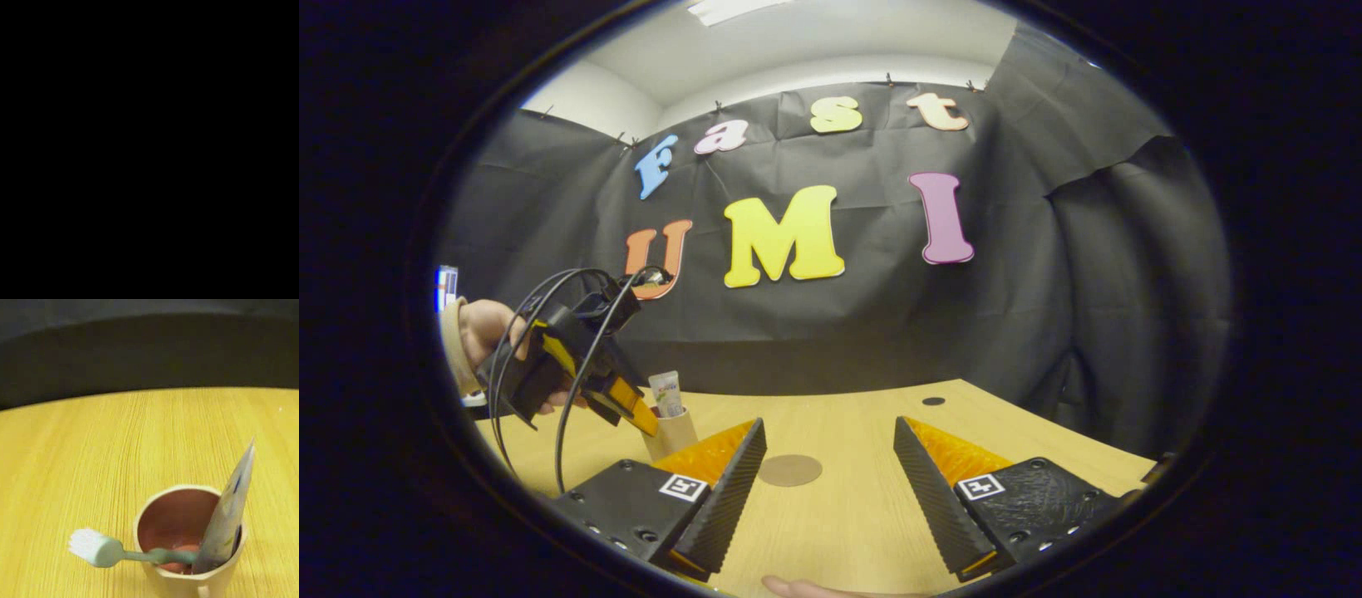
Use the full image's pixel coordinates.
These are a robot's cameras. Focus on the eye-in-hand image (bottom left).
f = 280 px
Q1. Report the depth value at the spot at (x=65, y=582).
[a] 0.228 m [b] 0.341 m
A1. a

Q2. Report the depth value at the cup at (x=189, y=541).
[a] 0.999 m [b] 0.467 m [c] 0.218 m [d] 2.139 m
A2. c

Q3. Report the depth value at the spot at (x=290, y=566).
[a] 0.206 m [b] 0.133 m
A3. a

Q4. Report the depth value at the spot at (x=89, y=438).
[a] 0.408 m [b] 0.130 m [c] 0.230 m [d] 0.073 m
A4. a

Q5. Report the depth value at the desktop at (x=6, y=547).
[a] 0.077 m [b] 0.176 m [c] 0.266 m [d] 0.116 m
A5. c

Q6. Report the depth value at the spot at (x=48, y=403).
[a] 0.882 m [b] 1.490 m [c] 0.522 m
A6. c

